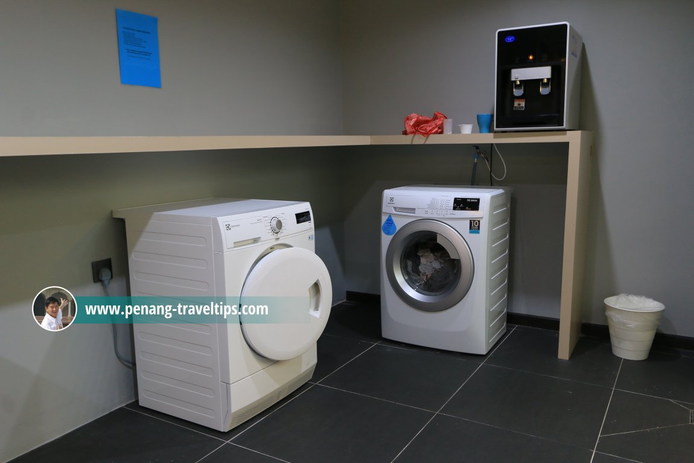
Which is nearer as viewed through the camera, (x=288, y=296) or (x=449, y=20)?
(x=288, y=296)

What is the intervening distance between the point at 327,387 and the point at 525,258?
4.77 feet

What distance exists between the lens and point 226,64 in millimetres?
2770

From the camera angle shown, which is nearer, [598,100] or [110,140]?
[110,140]

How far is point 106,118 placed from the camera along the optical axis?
2.20 m

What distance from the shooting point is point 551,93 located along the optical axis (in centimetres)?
261

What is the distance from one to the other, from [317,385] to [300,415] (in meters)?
0.29

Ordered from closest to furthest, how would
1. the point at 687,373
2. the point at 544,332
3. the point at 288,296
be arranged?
the point at 288,296
the point at 687,373
the point at 544,332

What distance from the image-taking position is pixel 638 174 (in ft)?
9.53

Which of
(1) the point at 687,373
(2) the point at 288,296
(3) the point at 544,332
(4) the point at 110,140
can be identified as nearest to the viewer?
(4) the point at 110,140

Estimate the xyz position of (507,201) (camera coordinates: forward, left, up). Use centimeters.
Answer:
(302, -87, 16)

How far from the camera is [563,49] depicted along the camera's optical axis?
254 cm

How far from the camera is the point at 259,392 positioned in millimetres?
2232

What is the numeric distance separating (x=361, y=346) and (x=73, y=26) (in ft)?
6.62

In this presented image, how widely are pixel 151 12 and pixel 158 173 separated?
67cm

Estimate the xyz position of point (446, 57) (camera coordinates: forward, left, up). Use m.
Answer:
(3.32, -0.59, 1.04)

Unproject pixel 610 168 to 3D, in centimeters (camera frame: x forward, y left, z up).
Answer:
(296, -141, 34)

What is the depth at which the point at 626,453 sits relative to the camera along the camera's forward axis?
1975mm

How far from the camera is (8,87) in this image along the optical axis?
1877 millimetres

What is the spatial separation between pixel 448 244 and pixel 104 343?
163cm

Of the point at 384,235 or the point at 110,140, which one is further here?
the point at 384,235

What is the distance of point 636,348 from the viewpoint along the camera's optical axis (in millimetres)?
2775

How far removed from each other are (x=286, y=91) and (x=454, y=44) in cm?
103
